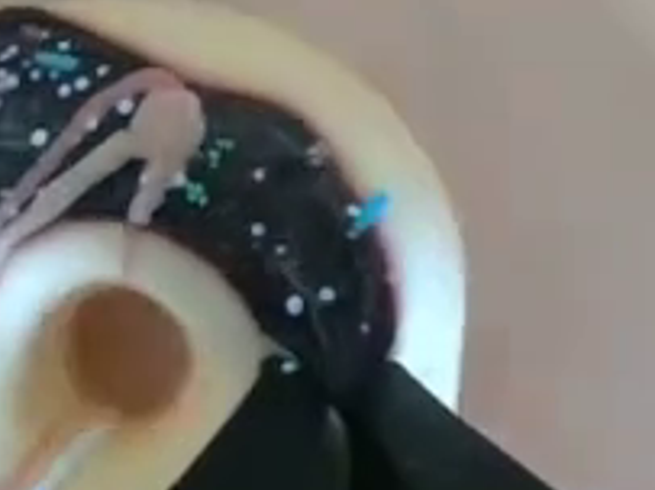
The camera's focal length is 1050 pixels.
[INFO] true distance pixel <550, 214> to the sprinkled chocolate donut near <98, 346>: 2.6 in.
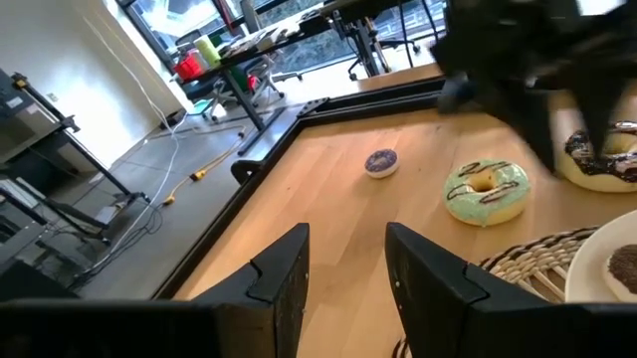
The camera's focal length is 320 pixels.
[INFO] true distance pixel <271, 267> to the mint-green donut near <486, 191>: 12.7 in.
